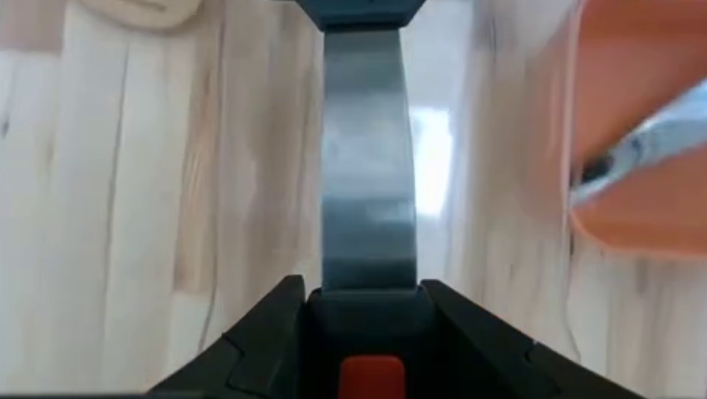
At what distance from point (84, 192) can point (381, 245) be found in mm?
282

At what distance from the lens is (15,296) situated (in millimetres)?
305

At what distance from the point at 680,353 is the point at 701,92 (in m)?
0.165

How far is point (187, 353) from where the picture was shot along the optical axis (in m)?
0.312

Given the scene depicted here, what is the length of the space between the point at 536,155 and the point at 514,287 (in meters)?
0.086

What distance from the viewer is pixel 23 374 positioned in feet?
1.001

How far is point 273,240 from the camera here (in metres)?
0.316

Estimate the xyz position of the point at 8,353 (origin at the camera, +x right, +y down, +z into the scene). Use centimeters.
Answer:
(-23.0, 10.2, 30.5)

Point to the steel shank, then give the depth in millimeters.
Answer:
[366,168], 98 millimeters

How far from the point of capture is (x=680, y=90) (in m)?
0.325

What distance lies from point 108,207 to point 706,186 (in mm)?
386

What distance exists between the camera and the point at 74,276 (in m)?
0.308

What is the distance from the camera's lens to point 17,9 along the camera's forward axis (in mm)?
308

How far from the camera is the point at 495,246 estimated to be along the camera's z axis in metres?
0.323

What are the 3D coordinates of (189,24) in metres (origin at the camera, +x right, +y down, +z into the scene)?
(-0.107, -0.114, 0.314)
